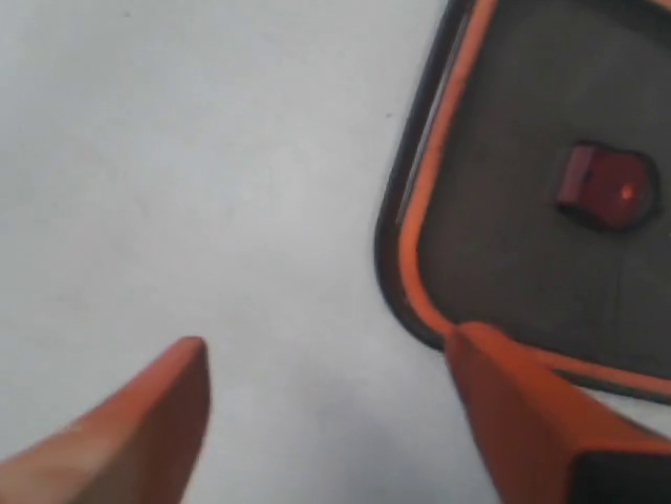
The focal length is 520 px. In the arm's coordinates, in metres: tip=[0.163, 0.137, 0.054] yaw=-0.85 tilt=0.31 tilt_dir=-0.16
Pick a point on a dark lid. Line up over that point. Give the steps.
Dark lid: at (525, 242)
Spot straight below the gripper: (291, 294)
Error right in the picture ≈ 0.092 m
Error up in the picture ≈ 0.017 m
Picture right, in the arm's axes = (cos(yaw), sin(yaw)) = (cos(-0.85), sin(-0.85)) = (0.660, -0.751)
Picture up, in the arm's axes = (-sin(yaw), cos(yaw)) = (0.751, 0.660)
Move = error right × picture right + error up × picture up = 0.092 × (0.660, -0.751) + 0.017 × (0.751, 0.660) = (0.073, -0.058) m
Goal = tip + move = (0.163, 0.137) + (0.073, -0.058) = (0.236, 0.079) m
Distance to move = √(0.073² + (-0.058)²) = 0.093 m
Lined up before moving (within 0.02 m)? 0.093 ≥ 0.02, so no
